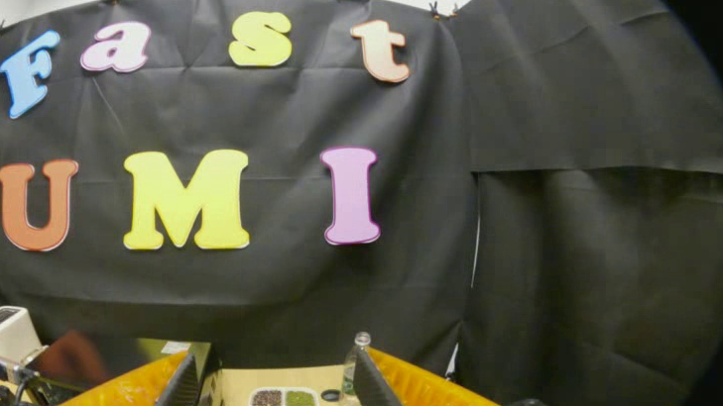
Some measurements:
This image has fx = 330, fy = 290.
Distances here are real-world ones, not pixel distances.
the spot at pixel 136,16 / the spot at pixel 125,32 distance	3.3 inches
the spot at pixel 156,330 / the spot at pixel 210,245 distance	13.0 inches
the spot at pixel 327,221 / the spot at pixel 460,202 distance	17.8 inches
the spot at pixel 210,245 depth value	30.0 inches
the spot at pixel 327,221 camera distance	34.0 inches
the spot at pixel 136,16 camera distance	25.8 inches
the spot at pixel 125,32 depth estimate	25.3 inches
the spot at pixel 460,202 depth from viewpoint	39.8 inches
